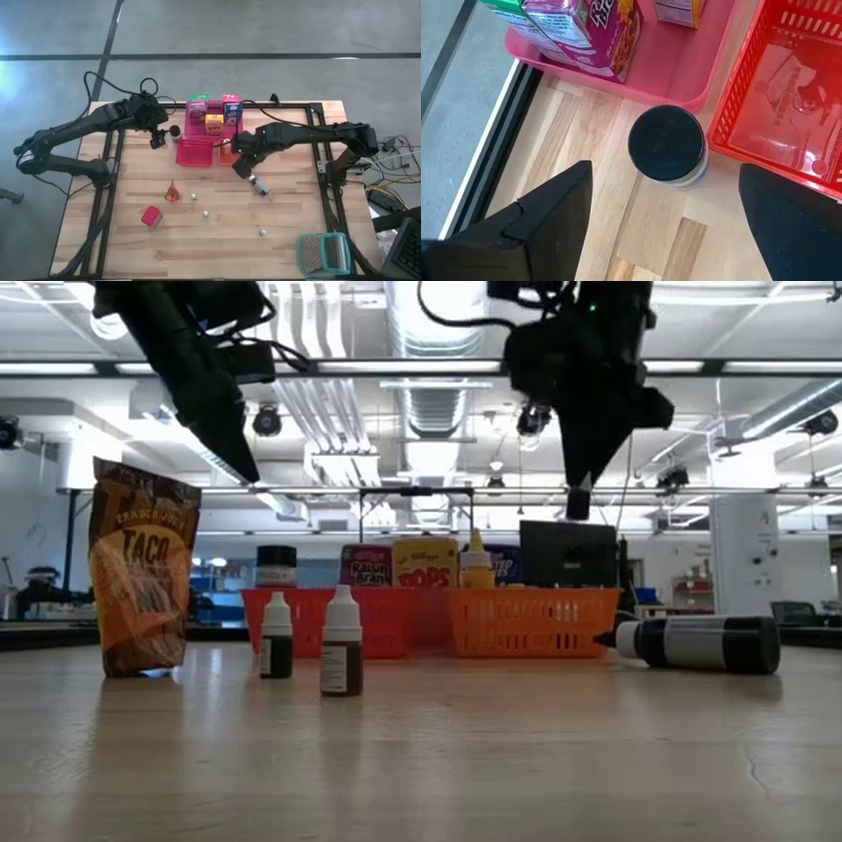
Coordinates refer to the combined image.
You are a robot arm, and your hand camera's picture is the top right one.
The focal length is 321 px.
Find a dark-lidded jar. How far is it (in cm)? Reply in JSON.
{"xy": [666, 144], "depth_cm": 18.2}
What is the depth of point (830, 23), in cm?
26.9
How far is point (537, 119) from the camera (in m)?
0.331
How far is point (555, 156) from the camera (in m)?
0.316
